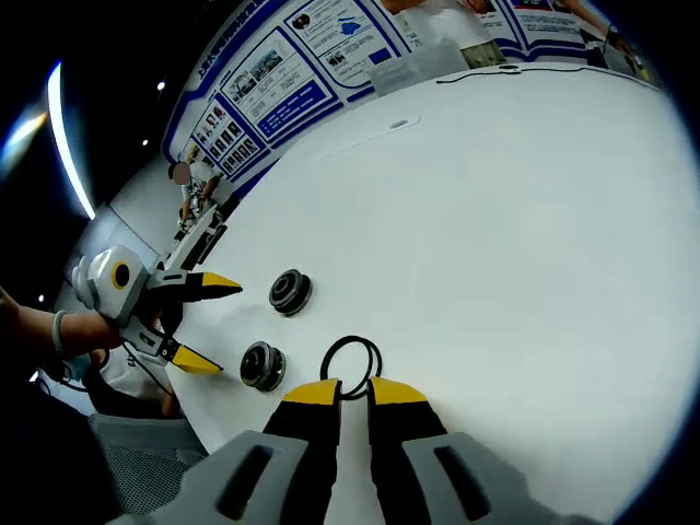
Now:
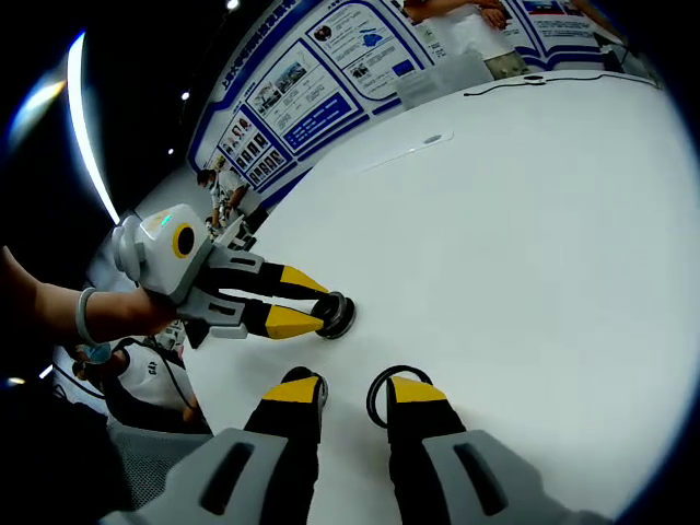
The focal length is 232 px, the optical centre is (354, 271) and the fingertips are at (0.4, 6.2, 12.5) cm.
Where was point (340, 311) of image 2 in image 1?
[295, 287]
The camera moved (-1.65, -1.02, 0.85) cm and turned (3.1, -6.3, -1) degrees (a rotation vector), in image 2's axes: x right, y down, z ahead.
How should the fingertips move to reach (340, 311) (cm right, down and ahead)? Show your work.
Same point in image 1: (295, 287)
Lens distortion: small
With the camera's turn undone = (295, 287) rotated by (-3.1, 6.3, 1) degrees = (321, 298)
Disparity in x = 321 - 340 = -19 px
Pixels from centre = 321 - 354 = -33 px
Depth = (focal length * move right - pixels from centre * move ahead) / disparity = (232 * (-1.65) - (-33) * 0.85) / (-19) = (-382.8 - (-28.05)) / (-19) = -354.75 / (-19) = 18.7 cm
Right of the camera = (x - centre x) * depth / focal length = (340 - 354) * 18.7 / 232 = -1.1 cm
Down from the camera = (y - centre y) * depth / focal length = (311 - 271) * 18.7 / 232 = 3.2 cm
Offset = (right, down, depth) - fingertips = (-1.1, 3.2, 18.7) - (0.4, 6.2, 12.5) = (-1.5, -3.0, 6.2) cm
Would closing now pinch that exact spot? no
